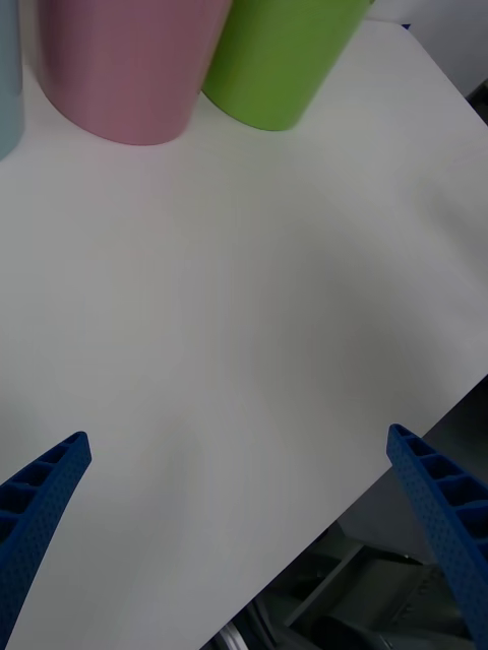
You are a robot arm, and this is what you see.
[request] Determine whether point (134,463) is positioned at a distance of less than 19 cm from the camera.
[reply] no
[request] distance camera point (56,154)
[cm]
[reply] 33.8 cm
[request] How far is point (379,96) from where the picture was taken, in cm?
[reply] 61.6 cm
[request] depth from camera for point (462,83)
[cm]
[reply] 108.5 cm
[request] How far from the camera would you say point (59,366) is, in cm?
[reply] 26.0 cm
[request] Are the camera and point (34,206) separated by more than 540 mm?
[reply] no
